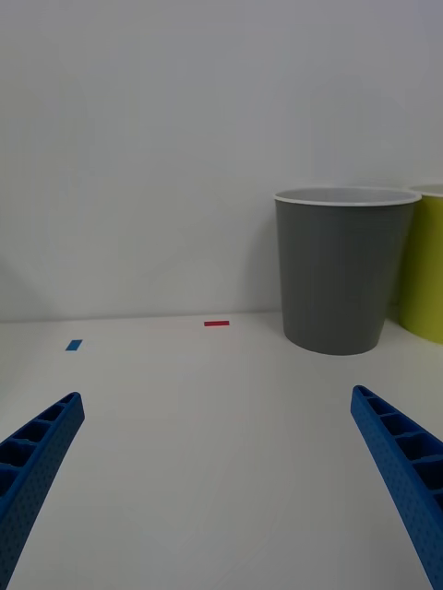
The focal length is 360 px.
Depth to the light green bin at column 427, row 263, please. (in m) 0.538 metres
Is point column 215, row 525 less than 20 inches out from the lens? yes
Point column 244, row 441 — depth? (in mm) 379 millimetres
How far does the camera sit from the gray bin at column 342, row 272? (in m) 0.477 metres
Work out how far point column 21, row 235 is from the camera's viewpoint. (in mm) 606 millimetres
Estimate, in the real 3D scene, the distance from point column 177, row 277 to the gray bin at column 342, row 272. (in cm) 29.9 centimetres
